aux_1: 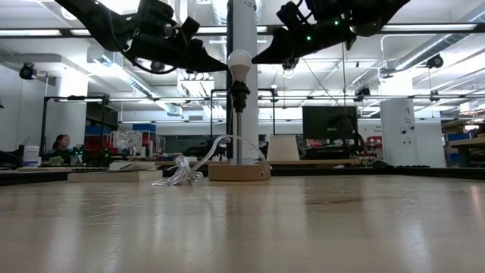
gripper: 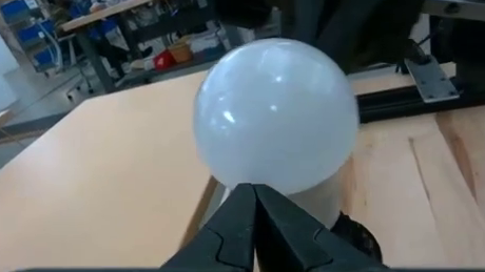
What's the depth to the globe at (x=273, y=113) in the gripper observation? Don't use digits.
one hundred seventeen millimetres
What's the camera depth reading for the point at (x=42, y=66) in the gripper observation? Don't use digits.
five thousand fifty-two millimetres
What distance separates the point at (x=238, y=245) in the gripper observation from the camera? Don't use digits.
sixty-five millimetres
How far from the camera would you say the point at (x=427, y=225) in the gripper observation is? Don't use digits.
three hundred ninety-three millimetres
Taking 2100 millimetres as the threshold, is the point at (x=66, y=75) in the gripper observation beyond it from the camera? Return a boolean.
true
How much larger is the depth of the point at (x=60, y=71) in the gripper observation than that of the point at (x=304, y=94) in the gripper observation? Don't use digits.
four thousand nine hundred nineteen millimetres
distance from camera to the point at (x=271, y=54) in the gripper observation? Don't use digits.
one hundred twenty-six millimetres
